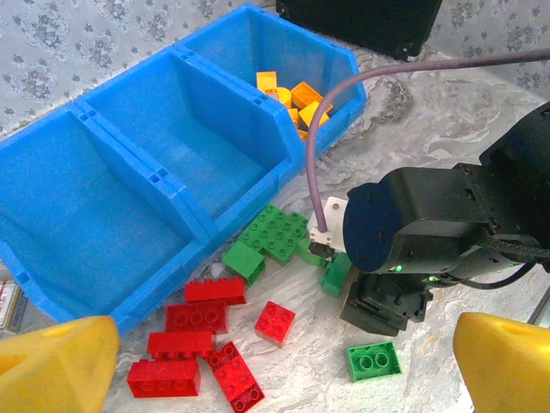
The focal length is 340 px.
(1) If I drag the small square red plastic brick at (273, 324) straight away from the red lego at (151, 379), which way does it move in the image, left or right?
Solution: Right
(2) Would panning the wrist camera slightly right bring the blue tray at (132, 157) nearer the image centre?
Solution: No
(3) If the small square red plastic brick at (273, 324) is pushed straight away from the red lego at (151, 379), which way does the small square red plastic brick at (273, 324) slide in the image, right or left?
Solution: Right
